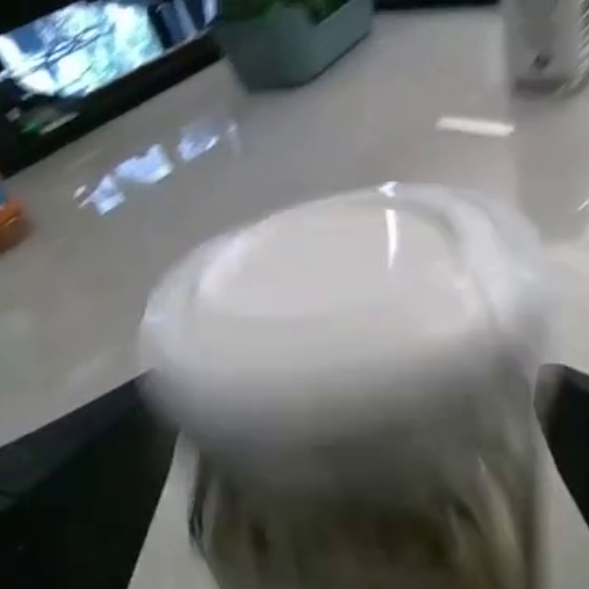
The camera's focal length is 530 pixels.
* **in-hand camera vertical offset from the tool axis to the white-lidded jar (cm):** down 1.8
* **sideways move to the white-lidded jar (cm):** left 0.3
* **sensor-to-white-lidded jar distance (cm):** 10.2
